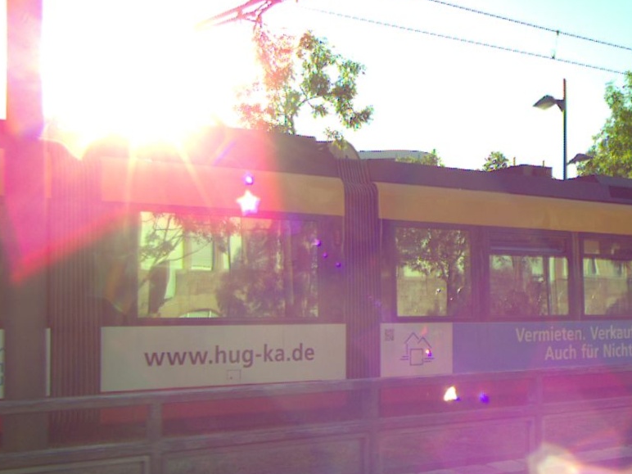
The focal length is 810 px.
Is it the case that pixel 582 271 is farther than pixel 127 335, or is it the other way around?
pixel 582 271

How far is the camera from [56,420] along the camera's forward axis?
30.9 ft

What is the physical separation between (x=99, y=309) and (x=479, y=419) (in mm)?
4425

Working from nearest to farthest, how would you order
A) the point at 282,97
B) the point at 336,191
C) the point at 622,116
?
the point at 336,191 → the point at 282,97 → the point at 622,116

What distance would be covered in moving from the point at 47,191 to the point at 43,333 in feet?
4.47

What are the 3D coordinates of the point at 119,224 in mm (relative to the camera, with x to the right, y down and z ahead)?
(-2074, -117, 8735)

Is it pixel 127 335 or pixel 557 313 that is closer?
pixel 127 335

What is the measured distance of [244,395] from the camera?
9.22 m

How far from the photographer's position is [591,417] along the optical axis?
9.32 m

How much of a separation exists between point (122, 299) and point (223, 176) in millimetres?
1743

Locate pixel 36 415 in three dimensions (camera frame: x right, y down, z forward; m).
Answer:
(-2.78, 1.72, 8.14)

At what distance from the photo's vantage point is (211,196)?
29.9 feet

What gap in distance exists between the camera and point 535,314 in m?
11.3

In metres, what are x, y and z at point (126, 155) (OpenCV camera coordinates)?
(-1.99, -0.81, 8.69)

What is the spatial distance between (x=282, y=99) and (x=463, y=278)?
5745 millimetres

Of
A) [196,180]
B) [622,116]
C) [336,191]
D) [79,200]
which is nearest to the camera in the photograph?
[79,200]

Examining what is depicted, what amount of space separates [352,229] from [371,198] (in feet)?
2.01

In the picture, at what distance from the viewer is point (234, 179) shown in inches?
367

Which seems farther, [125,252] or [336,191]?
[336,191]

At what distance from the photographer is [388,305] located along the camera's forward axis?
33.4 feet

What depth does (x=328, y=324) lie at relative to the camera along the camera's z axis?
9720 millimetres

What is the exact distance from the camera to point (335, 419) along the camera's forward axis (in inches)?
371

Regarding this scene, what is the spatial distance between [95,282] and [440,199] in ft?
15.0
